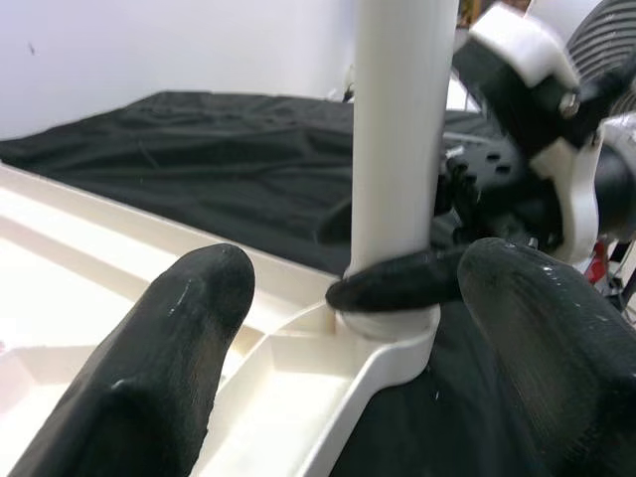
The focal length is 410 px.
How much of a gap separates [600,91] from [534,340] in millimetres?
111

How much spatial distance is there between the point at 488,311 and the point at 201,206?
0.329m

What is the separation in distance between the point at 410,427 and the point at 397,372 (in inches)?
1.04

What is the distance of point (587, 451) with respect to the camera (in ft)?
0.195

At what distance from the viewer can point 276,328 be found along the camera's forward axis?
0.666 ft

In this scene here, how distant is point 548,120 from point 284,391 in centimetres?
16.1

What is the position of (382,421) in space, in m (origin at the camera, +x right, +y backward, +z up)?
(0.028, -0.188, -0.086)

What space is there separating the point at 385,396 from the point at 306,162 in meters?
0.306

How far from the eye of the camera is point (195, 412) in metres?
0.067

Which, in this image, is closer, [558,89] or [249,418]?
[558,89]

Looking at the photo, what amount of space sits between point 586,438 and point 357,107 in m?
0.155

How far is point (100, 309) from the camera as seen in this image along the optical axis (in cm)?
25.0

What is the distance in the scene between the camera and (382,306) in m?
0.183

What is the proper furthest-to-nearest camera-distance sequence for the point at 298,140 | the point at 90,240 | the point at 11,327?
the point at 298,140
the point at 90,240
the point at 11,327

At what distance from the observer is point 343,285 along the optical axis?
19.3 centimetres

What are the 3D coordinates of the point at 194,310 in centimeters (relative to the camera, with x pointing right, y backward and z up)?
(-2.2, -6.8, -1.2)

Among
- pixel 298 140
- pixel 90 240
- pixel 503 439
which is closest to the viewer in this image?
pixel 503 439

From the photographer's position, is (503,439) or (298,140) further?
(298,140)

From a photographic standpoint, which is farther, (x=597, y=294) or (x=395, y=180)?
(x=395, y=180)

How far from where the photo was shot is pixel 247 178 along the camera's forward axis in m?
0.430

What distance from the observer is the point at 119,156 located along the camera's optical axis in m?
0.473

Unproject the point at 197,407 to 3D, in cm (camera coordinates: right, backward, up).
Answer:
(-2.1, -6.8, -2.9)

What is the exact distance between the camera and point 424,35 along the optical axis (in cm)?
15.6
